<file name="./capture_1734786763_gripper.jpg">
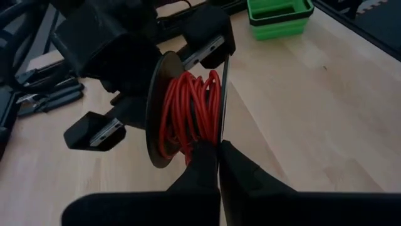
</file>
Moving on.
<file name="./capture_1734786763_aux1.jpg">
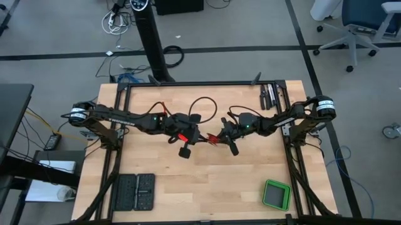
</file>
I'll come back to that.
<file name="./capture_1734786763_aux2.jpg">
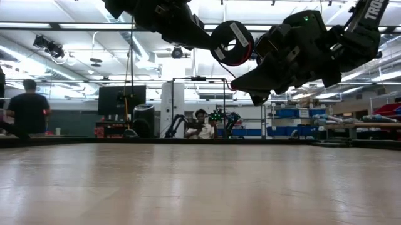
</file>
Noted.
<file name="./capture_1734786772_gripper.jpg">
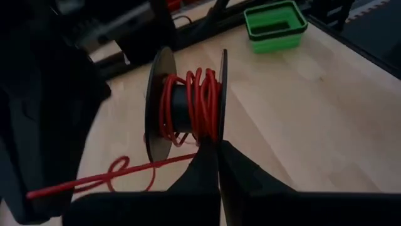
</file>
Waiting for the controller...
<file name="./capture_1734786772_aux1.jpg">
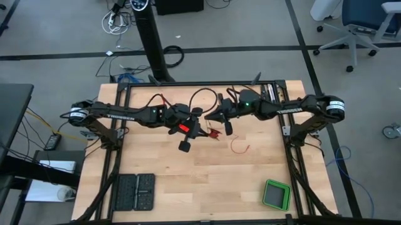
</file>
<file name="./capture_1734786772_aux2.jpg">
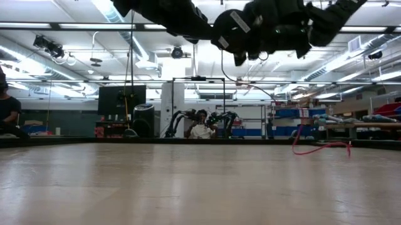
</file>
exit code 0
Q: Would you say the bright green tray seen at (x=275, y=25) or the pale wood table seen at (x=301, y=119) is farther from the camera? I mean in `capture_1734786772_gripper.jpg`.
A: The bright green tray
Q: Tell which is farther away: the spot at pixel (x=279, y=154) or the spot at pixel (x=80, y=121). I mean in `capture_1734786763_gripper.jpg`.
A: The spot at pixel (x=279, y=154)
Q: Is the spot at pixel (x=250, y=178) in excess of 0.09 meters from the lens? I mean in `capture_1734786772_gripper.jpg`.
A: Nope
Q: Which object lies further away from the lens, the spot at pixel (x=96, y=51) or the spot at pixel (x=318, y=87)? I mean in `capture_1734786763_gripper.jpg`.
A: The spot at pixel (x=318, y=87)
